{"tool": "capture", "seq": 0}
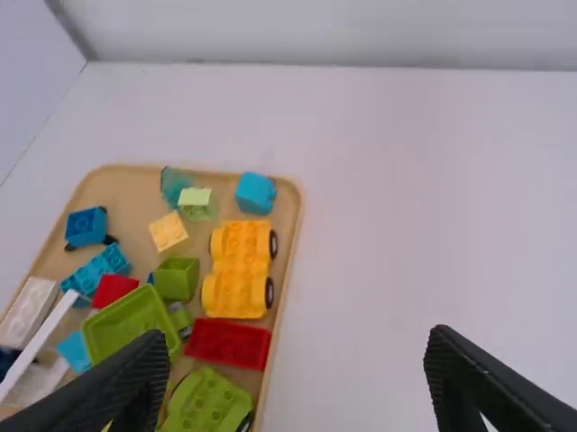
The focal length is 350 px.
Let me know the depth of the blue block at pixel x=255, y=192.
35.6 centimeters
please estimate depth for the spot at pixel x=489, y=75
44.0 centimeters
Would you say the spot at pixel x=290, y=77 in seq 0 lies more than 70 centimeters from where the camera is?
no
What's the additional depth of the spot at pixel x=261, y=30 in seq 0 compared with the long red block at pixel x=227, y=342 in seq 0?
19.3 centimeters
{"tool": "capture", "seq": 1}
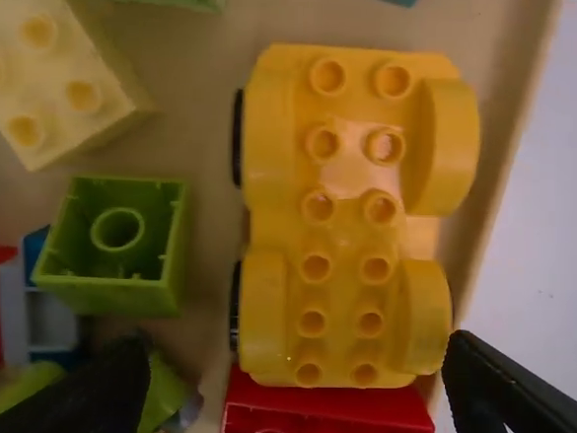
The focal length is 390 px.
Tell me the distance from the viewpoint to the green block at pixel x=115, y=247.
10.7 centimeters
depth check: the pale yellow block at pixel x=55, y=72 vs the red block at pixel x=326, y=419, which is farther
the red block
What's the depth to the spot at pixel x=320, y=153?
9.4 centimeters
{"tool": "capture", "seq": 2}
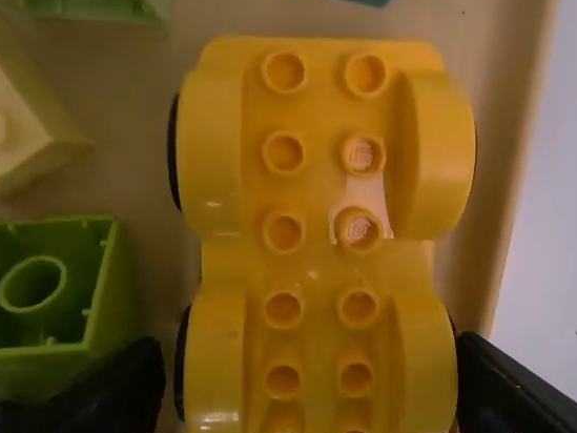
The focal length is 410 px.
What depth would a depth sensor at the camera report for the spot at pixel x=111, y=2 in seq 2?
9.3 centimeters
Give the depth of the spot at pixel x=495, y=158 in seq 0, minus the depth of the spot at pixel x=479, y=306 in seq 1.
24.0 centimeters
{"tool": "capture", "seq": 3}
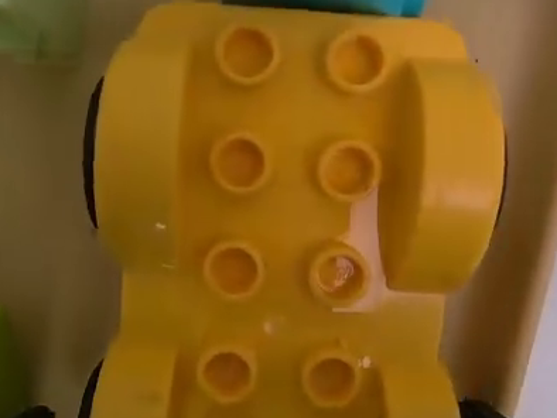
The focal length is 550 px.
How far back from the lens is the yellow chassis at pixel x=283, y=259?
7.7 centimeters
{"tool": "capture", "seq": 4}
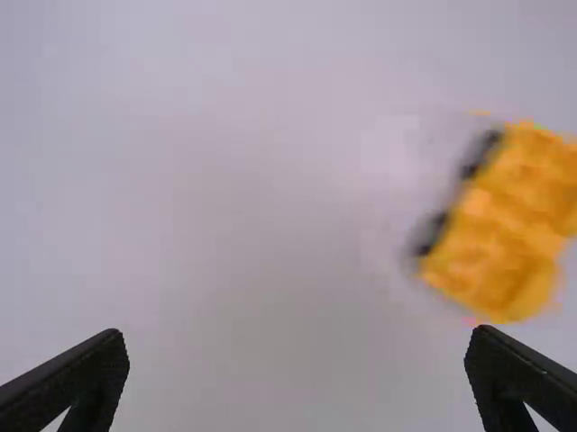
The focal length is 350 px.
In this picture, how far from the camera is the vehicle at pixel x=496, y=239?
17.2 centimeters
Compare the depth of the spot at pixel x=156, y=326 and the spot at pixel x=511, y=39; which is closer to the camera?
the spot at pixel x=511, y=39
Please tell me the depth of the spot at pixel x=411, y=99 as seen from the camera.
19.7 centimeters
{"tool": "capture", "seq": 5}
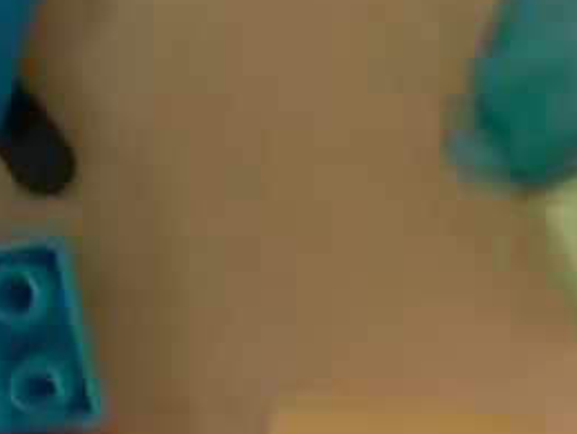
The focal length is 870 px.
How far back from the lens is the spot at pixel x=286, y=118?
16.4 centimeters
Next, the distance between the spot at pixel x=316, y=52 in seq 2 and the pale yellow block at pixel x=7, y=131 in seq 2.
6.4 centimeters
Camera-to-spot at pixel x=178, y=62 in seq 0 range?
54.8 centimeters
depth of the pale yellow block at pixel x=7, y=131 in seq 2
8.4 centimeters
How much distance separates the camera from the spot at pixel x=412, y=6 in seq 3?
9.1 centimeters
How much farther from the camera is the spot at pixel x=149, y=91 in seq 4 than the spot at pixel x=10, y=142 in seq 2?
13.4 centimeters
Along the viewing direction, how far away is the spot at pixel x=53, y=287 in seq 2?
9.6 centimeters
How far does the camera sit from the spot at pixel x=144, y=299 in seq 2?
11.0 centimeters
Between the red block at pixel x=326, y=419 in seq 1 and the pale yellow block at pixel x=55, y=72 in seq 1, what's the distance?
11.8 centimeters
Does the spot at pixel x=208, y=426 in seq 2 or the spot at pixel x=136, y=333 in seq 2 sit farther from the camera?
the spot at pixel x=136, y=333 in seq 2
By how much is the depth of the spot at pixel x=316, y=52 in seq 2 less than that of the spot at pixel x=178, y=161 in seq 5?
8.5 centimeters
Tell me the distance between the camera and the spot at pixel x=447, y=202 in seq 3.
6.9 centimeters
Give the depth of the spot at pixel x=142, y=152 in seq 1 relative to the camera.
11.8 centimeters
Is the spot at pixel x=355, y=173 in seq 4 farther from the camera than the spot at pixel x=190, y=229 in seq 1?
yes
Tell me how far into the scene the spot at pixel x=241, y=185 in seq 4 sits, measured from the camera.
21.1 centimeters
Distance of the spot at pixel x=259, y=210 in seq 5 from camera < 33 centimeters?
yes
